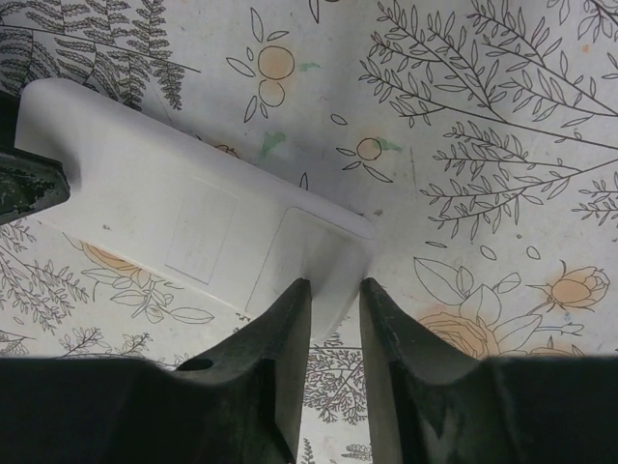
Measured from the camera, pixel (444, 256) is 0.152m away.
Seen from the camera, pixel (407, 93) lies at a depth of 0.136m.
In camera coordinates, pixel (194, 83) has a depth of 0.152m.
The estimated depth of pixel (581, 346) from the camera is 0.152m.
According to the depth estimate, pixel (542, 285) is 0.147m from the camera.
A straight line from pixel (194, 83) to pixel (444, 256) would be 0.110m long.
